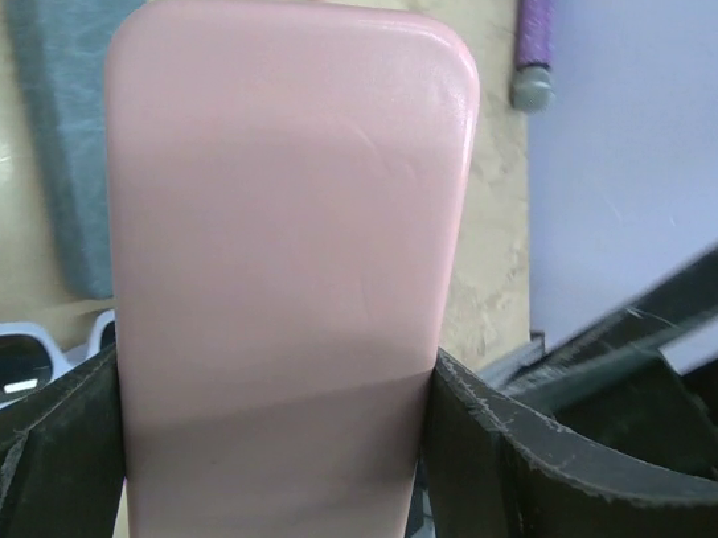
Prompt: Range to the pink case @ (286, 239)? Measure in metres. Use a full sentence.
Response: The distance between the lens and the pink case @ (286, 239) is 0.106 metres.

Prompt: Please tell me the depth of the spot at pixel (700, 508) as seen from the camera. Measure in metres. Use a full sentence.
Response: Looking through the camera, the spot at pixel (700, 508) is about 0.047 metres away.

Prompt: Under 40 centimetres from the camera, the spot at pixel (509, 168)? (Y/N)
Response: N.

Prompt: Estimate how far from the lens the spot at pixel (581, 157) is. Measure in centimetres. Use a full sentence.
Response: From the lens, the spot at pixel (581, 157) is about 78.6 centimetres away.

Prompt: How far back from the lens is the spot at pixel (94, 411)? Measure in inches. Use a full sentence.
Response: From the lens, the spot at pixel (94, 411) is about 4.2 inches away.

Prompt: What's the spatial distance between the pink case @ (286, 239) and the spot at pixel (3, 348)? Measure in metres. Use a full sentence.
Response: Measured point to point, the pink case @ (286, 239) and the spot at pixel (3, 348) are 0.218 metres apart.

